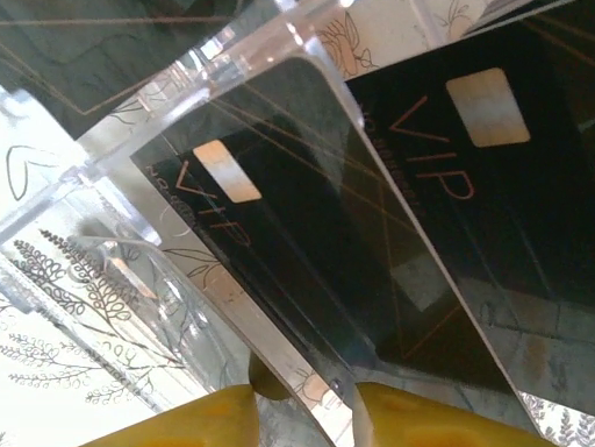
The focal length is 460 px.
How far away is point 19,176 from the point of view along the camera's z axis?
0.10 meters

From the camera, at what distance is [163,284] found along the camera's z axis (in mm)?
118

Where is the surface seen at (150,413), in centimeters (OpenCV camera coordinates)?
(-4.0, 5.2, 12.2)

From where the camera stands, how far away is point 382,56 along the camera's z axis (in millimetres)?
134

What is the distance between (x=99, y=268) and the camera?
0.11 m

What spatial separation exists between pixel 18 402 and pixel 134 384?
0.03m

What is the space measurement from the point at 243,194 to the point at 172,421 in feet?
0.13

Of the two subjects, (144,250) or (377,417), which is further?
(144,250)

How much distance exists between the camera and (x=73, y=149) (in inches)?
4.12

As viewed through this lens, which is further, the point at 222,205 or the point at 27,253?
the point at 27,253

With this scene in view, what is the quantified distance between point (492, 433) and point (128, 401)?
0.09 m

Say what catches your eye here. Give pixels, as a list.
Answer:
- black credit card [309,267]
- clear rack [157,115]

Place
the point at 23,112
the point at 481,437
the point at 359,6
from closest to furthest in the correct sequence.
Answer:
the point at 481,437 < the point at 23,112 < the point at 359,6

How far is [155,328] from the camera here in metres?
0.12

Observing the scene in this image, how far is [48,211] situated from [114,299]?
0.087 ft

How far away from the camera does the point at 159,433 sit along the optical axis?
7.1cm

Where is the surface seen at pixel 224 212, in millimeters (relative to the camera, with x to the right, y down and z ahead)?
(-13, -2, 79)

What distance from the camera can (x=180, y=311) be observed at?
0.396 ft
